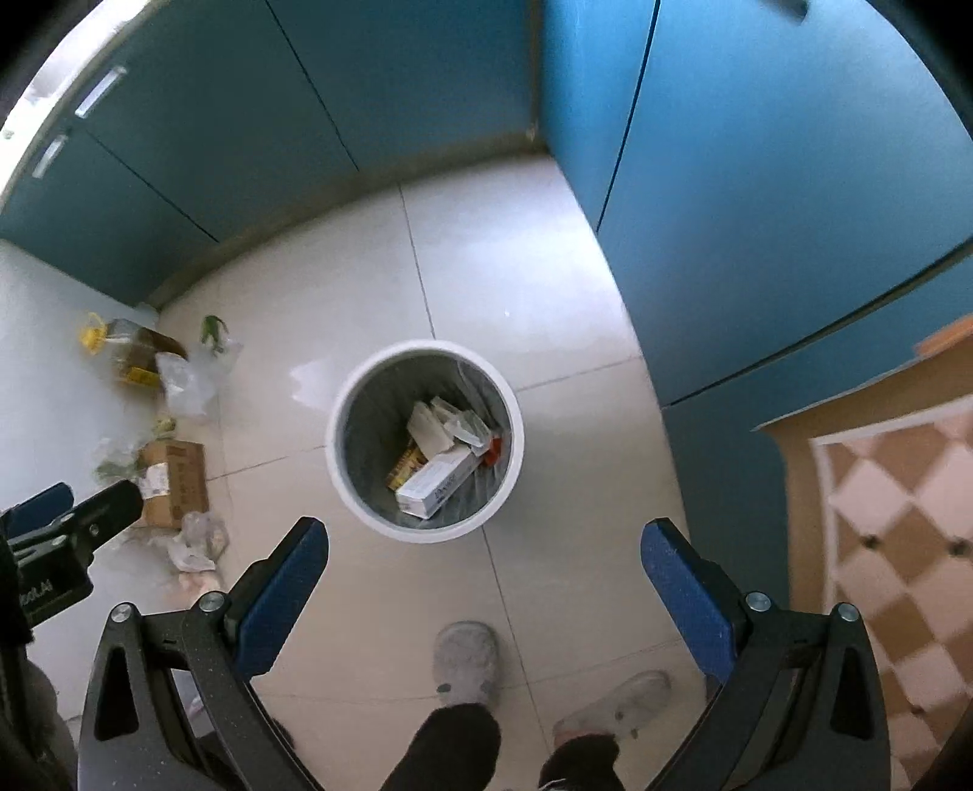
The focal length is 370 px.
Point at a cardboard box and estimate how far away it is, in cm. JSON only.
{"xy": [177, 480], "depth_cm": 63.8}
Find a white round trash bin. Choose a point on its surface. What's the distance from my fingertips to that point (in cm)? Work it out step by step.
Where the fingertips would meet: at (488, 515), depth ≈ 12.9 cm
White round trash bin: at (514, 419), depth ≈ 42.1 cm
Ahead = object depth − fingertip depth = 42.1 − 12.9 = 29.2 cm
Right of the fingertips ≈ 3.2 cm
Down from the fingertips ≈ -2.8 cm
Total distance = √(ahead² + right² + down²) = √(29.2² + 3.2² + (-2.8)²) = 29.5 cm
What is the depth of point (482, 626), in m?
0.639
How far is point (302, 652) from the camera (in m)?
0.665
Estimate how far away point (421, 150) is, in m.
0.689
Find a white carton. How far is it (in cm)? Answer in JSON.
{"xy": [435, 483], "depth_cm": 48.9}
